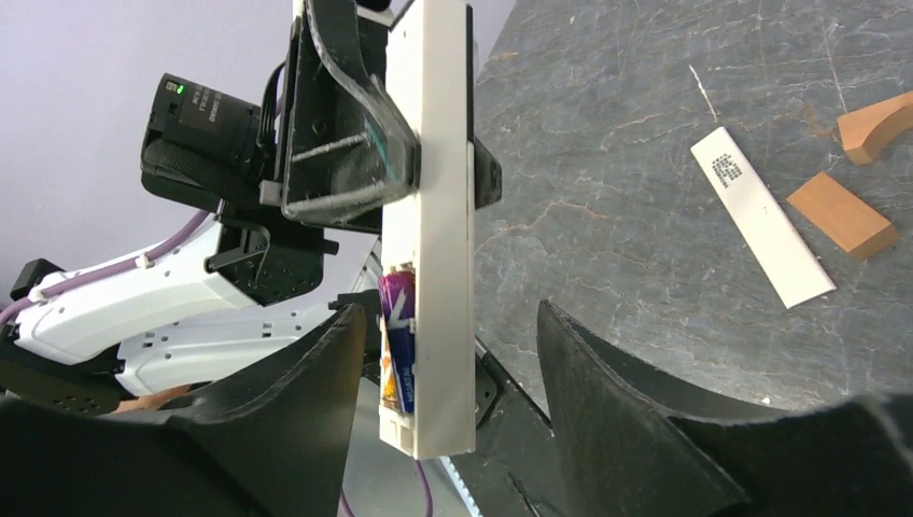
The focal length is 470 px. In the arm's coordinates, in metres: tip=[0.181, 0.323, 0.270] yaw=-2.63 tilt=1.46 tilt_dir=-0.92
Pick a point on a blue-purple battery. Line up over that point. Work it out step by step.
Blue-purple battery: at (397, 282)
Spot straight below the gripper: (449, 313)
Error right in the picture ≈ -0.007 m
Error up in the picture ≈ 0.008 m
Picture right, in the arm's axes = (cos(yaw), sin(yaw)) = (cos(-2.63), sin(-2.63)) = (-0.872, -0.490)
Picture up, in the arm's axes = (-sin(yaw), cos(yaw)) = (0.490, -0.872)
Move = error right × picture right + error up × picture up = -0.007 × (-0.872, -0.490) + 0.008 × (0.490, -0.872) = (0.010, -0.004) m
Target = tip + move = (0.181, 0.323) + (0.010, -0.004) = (0.191, 0.319) m
Length of the move = √(0.010² + (-0.004)²) = 0.011 m
Lined up before the move (within 0.02 m)? 0.011 < 0.02, so yes
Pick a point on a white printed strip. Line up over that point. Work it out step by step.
White printed strip: at (800, 280)
Spot straight below the gripper: (449, 313)
Error right in the picture ≈ 0.046 m
Error up in the picture ≈ 0.075 m
Picture right, in the arm's axes = (cos(yaw), sin(yaw)) = (cos(-2.63), sin(-2.63)) = (-0.872, -0.490)
Picture up, in the arm's axes = (-sin(yaw), cos(yaw)) = (0.490, -0.872)
Move = error right × picture right + error up × picture up = 0.046 × (-0.872, -0.490) + 0.075 × (0.490, -0.872) = (-0.003, -0.088) m
Target = tip + move = (0.181, 0.323) + (-0.003, -0.088) = (0.178, 0.235) m
Length of the move = √((-0.003)² + (-0.088)²) = 0.088 m
Lined up before the move (within 0.02 m)? 0.088 ≥ 0.02, so no
